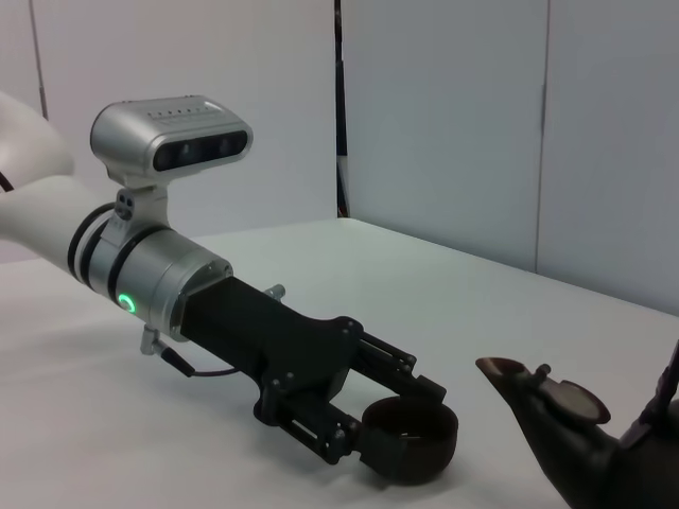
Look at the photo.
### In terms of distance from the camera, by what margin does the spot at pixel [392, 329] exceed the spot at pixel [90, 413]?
roughly 13.5 cm

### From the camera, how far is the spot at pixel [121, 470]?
roughly 35.7 cm

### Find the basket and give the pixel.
No basket in view, so I can't say.

